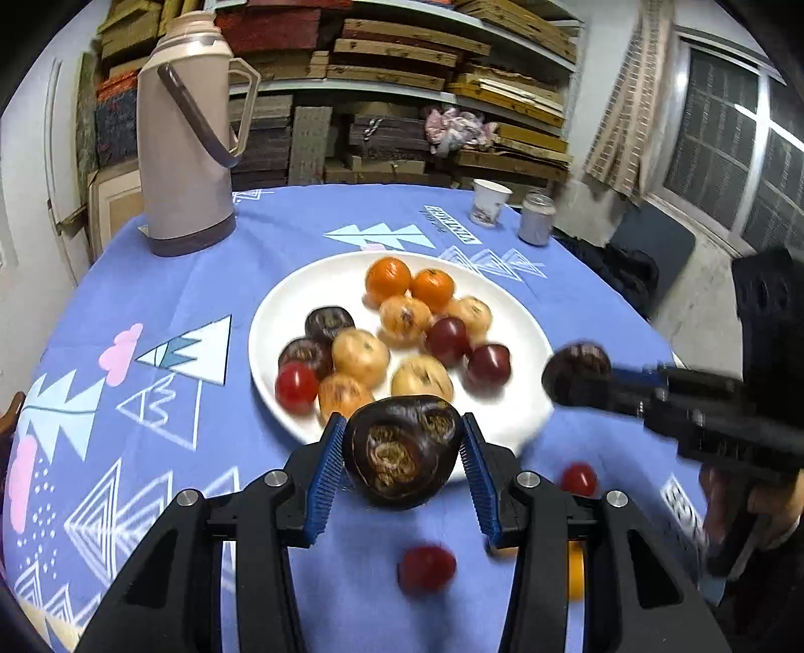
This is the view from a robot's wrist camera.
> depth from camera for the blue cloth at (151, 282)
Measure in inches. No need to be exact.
About 12 in.
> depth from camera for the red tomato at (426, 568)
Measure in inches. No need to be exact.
About 5 in.
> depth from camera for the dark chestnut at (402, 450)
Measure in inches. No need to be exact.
About 4 in.
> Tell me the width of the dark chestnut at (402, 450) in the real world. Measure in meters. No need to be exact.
0.04 m
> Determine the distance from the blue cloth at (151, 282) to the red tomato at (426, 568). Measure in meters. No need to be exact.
I get 0.44 m.
